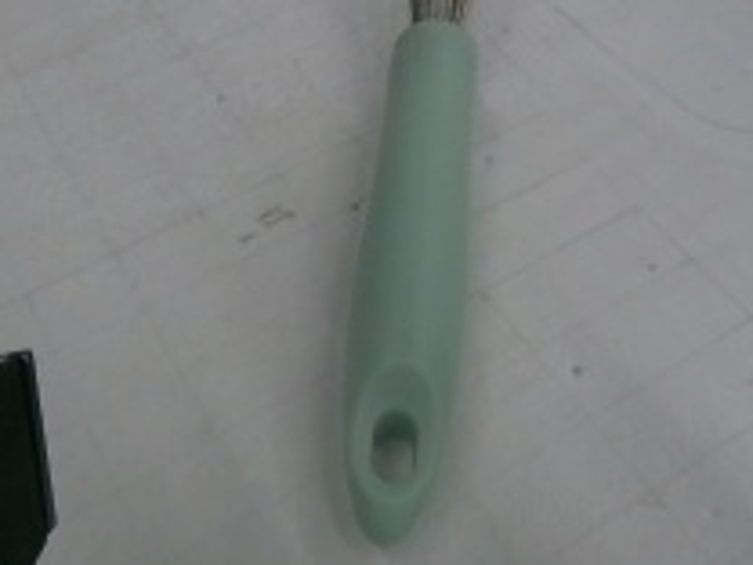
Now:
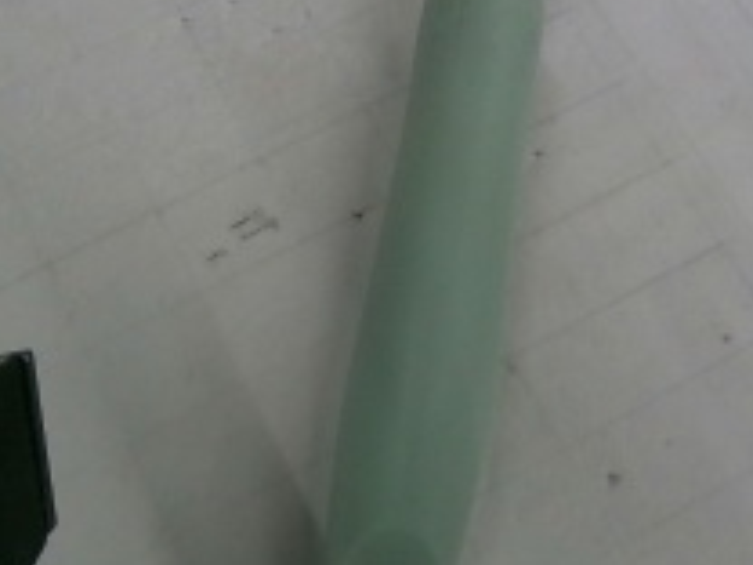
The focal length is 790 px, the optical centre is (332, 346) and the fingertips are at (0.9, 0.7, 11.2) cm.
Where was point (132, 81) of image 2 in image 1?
[181, 134]
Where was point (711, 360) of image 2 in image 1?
[643, 282]
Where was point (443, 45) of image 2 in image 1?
[407, 66]
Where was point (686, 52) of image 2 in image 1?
[589, 91]
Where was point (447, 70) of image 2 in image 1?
[410, 80]
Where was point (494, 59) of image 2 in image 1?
[443, 70]
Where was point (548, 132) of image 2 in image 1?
[494, 145]
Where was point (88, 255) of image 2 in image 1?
[147, 243]
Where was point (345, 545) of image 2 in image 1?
[361, 380]
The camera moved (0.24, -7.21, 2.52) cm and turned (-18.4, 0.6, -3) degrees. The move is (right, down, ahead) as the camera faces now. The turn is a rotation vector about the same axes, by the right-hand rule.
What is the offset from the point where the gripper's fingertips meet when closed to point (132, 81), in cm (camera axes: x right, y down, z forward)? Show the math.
Match in image 1: (181, 134)
Lens distortion: small
With the camera's turn undone = (181, 134) rotated by (18.4, -0.6, 3) degrees = (168, -186)
Shift in y = -186 - 81 = -267 px
Pixels from centre = -186 - 346 = -532 px
Depth = (focal length * move down - pixels from centre * move ahead) / shift = (790 * (-7.21) - (-532) * 2.52) / (-267) = (-5695.9 - (-1340.64)) / (-267) = -4355.26 / (-267) = 16.3 cm
Right of the camera = (x - centre x) * depth / focal length = (132 - 332) * 16.3 / 790 = -4.1 cm
Down from the camera = (y - centre y) * depth / focal length = (81 - 346) * 16.3 / 790 = -5.5 cm
Offset = (right, down, depth) - fingertips = (-4.1, -5.5, 16.3) - (0.9, 0.7, 11.2) = (-5.0, -6.2, 5.1) cm
Is that point where the fingertips would close? no
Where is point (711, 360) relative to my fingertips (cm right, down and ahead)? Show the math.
Match in image 1: (643, 282)
Lens distortion: small
With the camera's turn undone = (643, 282) rotated by (18.4, -0.6, 3) degrees = (668, 29)
Shift in y = 29 - 360 = -331 px
Pixels from centre = 29 - 346 = -317 px
Depth = (focal length * move down - pixels from centre * move ahead) / shift = (790 * (-7.21) - (-317) * 2.52) / (-331) = (-5695.9 - (-798.84)) / (-331) = -4897.06 / (-331) = 14.8 cm
Right of the camera = (x - centre x) * depth / focal length = (711 - 332) * 14.8 / 790 = 7.1 cm
Down from the camera = (y - centre y) * depth / focal length = (360 - 346) * 14.8 / 790 = 0.3 cm
Offset = (right, down, depth) - fingertips = (7.1, 0.3, 14.8) - (0.9, 0.7, 11.2) = (6.2, -0.4, 3.6) cm
Is that point where the fingertips would close? no
